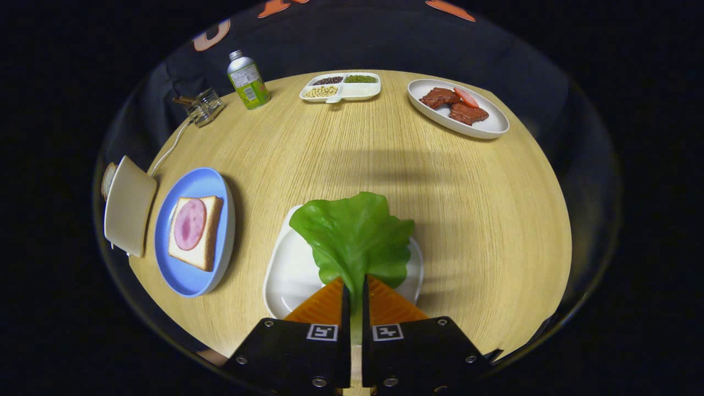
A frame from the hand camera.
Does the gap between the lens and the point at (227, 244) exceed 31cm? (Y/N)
N.
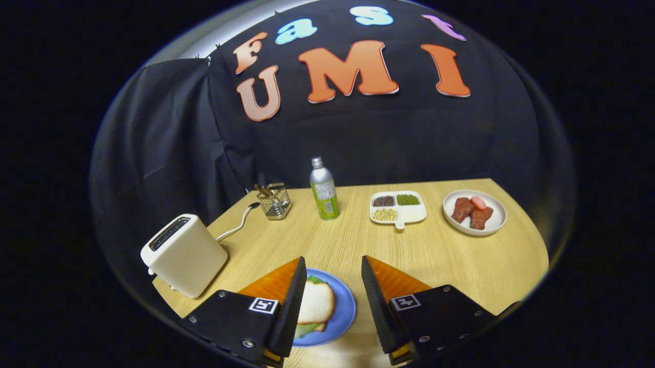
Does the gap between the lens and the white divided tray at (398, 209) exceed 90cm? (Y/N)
N.
